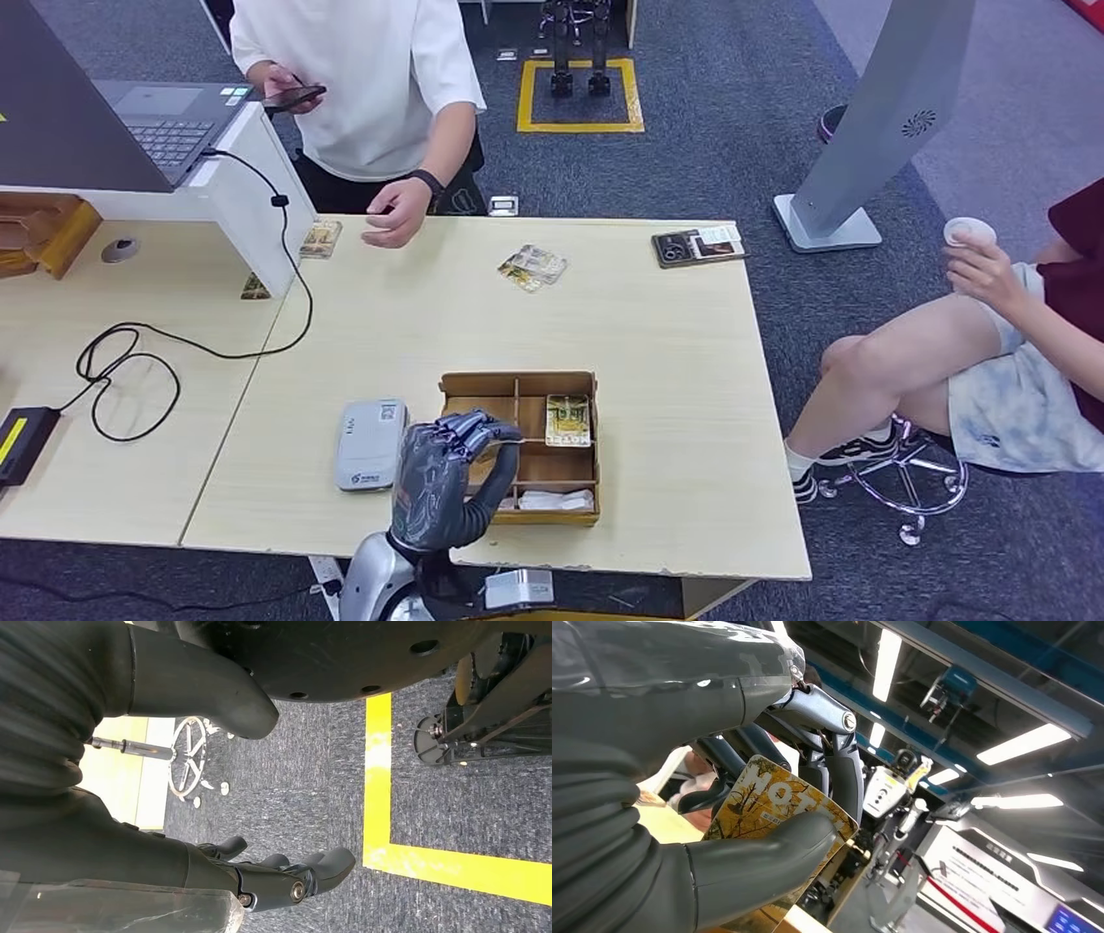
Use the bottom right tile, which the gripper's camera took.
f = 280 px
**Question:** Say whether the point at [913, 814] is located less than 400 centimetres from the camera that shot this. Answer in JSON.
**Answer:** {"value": true}

